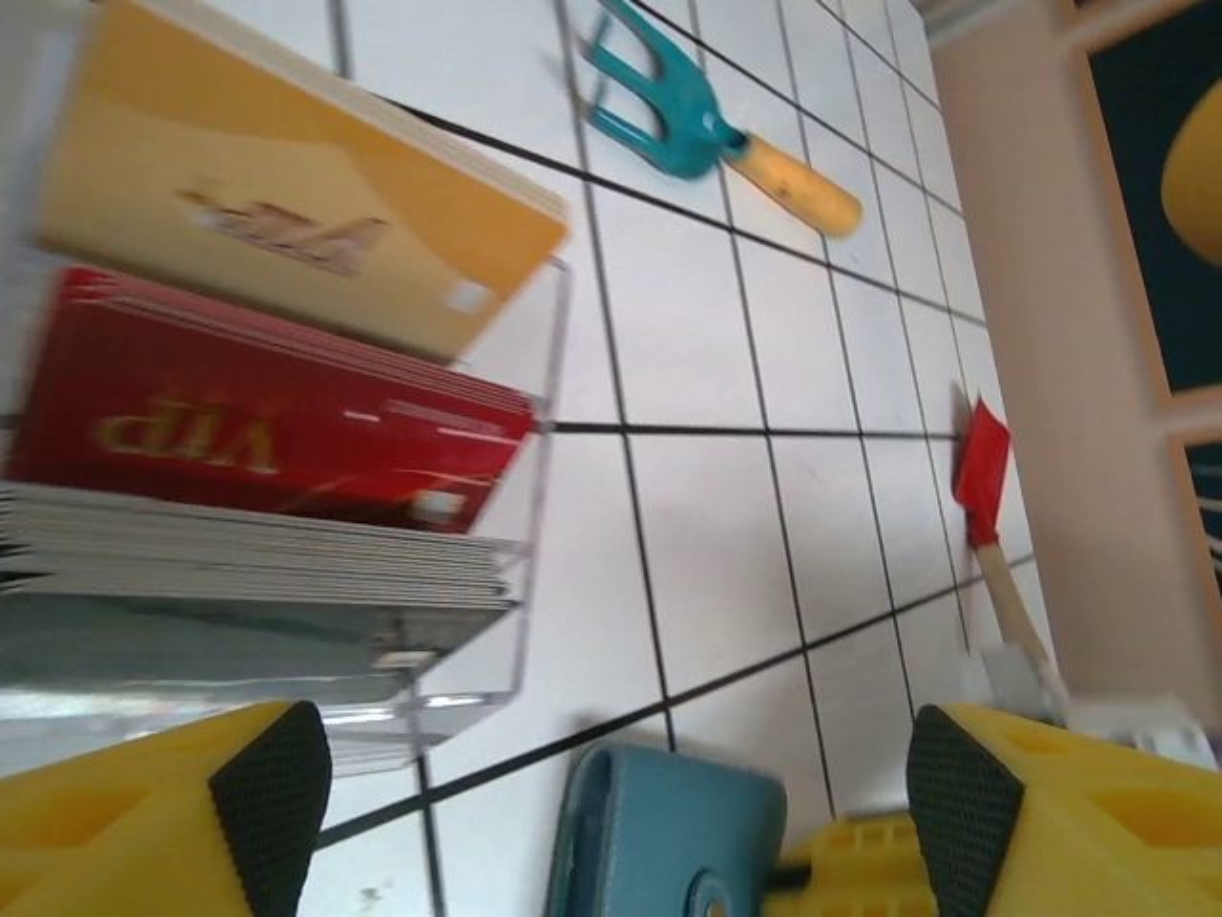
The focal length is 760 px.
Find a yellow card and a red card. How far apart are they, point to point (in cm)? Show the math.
Yellow card: at (287, 191), depth ≈ 13.3 cm
Red card: at (268, 430), depth ≈ 13.6 cm
Gap across the image ≈ 4.2 cm
Depth gap = 13.6 - 13.3 = 0.3 cm
Straight-line distance = √(gap across the image² + depth gap²) = √(4.2² + 0.3²) = 4.2 cm
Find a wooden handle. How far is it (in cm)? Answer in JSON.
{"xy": [797, 186], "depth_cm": 38.6}
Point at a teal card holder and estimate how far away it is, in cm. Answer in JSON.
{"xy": [669, 841], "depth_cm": 23.5}
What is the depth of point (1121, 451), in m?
0.629
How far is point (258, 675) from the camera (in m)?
0.156
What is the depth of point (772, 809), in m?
0.278
